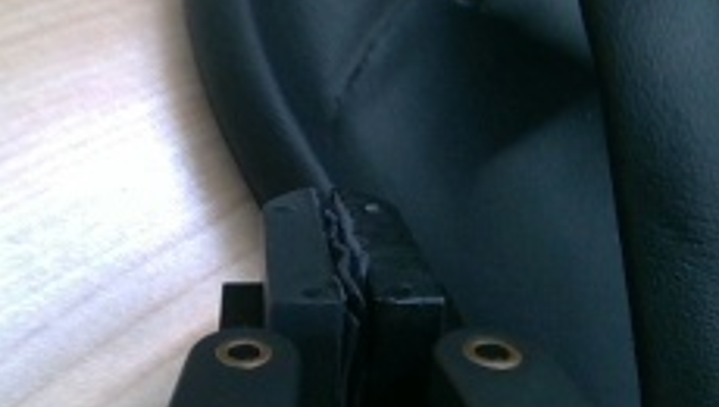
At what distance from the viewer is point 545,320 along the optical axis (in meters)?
0.129

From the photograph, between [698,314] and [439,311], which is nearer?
[439,311]

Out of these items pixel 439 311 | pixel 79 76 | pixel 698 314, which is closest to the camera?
pixel 439 311

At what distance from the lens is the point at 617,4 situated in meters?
0.118

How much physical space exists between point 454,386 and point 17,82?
0.102 meters

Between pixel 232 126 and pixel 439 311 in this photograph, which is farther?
pixel 232 126

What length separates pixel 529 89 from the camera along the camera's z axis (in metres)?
0.162

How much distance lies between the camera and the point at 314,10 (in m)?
0.135

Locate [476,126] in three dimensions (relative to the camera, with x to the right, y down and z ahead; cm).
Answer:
(2.3, -1.5, 14.4)

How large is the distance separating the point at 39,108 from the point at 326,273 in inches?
3.00

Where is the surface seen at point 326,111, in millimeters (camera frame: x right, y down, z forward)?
(-6, -16, 123)

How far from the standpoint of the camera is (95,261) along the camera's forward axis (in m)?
0.120

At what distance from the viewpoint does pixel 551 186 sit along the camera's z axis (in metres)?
0.147

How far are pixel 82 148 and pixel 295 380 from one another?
7.9cm

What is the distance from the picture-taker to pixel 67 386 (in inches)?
4.36

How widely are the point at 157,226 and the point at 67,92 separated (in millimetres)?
32

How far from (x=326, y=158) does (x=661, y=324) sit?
58 millimetres

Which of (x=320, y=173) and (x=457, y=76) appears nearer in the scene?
(x=320, y=173)

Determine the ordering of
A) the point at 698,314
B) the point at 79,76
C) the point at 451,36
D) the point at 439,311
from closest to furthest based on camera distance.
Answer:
the point at 439,311 → the point at 698,314 → the point at 79,76 → the point at 451,36

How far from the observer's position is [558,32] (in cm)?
16.9

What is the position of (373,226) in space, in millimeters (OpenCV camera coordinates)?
(2, 3, 94)

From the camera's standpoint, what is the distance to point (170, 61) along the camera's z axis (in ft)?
0.460
